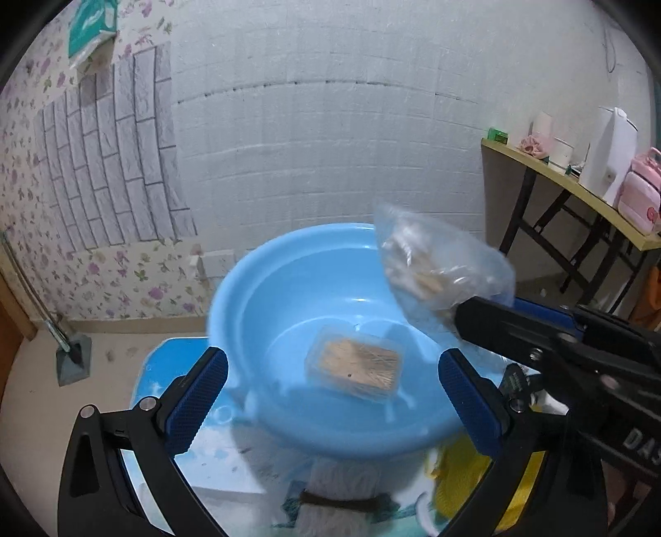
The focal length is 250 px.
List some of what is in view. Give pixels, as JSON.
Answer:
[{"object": "dark band", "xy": [343, 503]}, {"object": "floral wallpaper strip", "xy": [24, 173]}, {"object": "grey brick-print panel", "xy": [120, 153]}]

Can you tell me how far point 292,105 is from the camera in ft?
1.67

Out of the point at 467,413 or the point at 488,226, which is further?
the point at 488,226

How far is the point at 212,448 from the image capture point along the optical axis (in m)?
0.18

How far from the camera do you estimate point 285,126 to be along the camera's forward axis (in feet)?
1.77

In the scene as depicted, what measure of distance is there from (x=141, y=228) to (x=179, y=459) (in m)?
0.73

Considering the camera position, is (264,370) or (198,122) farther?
(198,122)

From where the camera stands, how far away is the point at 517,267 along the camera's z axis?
102.7cm

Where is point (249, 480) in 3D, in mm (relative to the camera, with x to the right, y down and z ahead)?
(-71, 175, 157)

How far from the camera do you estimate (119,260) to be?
2.203 feet

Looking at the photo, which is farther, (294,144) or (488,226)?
(488,226)

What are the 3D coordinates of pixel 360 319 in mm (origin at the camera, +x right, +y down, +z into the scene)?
(35, 52, 307)

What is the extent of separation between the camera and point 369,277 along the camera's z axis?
1.024 feet

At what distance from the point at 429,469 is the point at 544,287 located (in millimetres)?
1529

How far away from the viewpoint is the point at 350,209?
721 mm

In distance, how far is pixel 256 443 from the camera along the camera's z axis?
0.19m

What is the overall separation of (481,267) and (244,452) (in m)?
0.23

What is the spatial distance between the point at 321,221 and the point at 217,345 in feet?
2.00
